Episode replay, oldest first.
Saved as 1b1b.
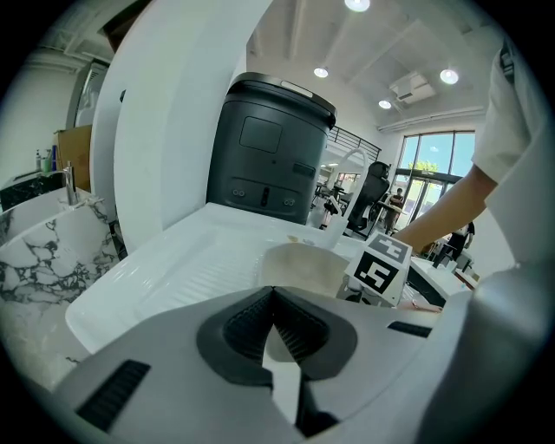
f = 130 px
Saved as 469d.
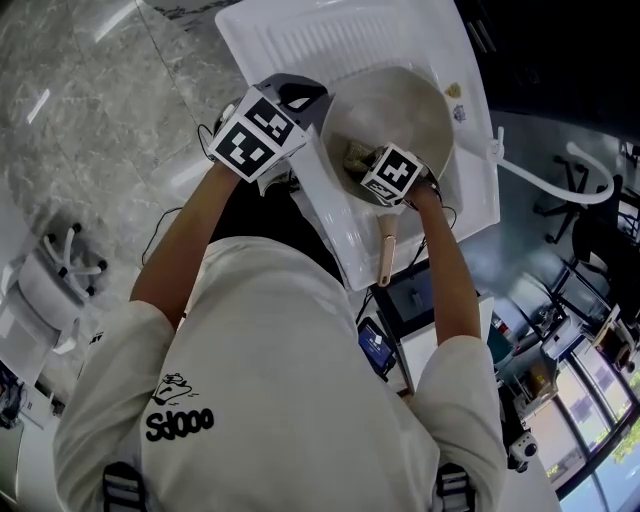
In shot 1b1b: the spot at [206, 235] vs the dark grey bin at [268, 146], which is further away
The dark grey bin at [268, 146]
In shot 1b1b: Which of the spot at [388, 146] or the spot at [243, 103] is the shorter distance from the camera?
The spot at [243, 103]
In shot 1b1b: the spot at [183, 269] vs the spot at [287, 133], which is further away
The spot at [287, 133]
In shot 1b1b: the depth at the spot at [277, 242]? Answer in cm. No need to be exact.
38 cm
